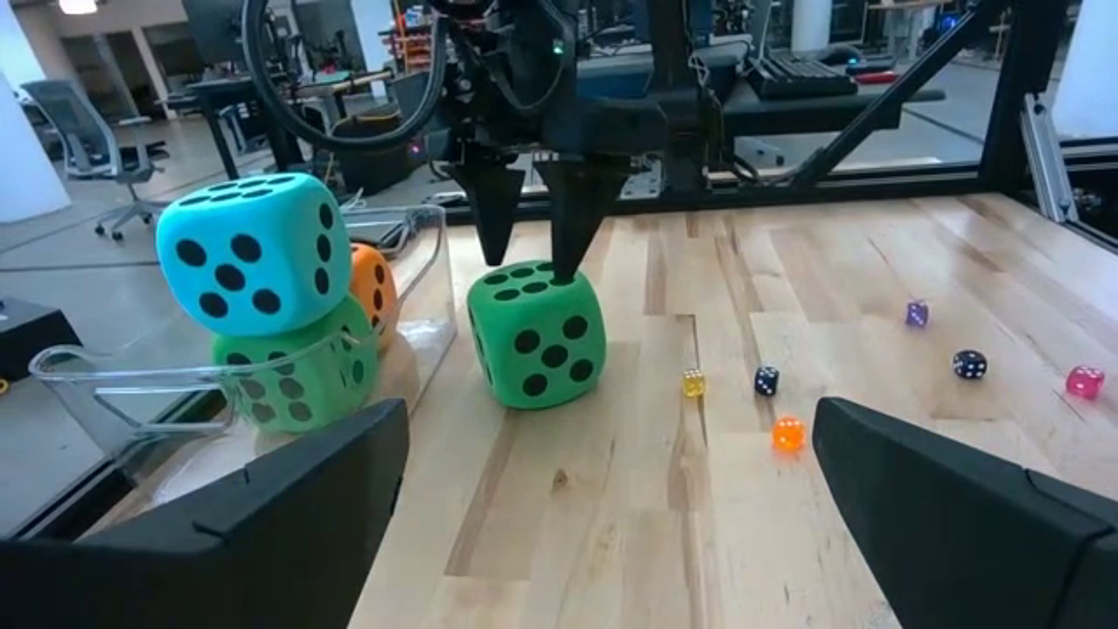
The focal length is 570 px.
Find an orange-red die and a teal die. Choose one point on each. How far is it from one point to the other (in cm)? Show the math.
Orange-red die: at (372, 278), depth ≈ 46.2 cm
Teal die: at (245, 245), depth ≈ 30.7 cm
Gap in the image plane ≈ 1.9 cm
Depth gap = 46.2 - 30.7 = 15.5 cm
Total distance = √(gap in the image plane² + depth gap²) = √(1.9² + 15.5²) = 15.6 cm
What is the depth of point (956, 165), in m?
0.70
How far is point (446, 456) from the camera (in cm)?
35.4
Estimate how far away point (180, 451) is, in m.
0.38
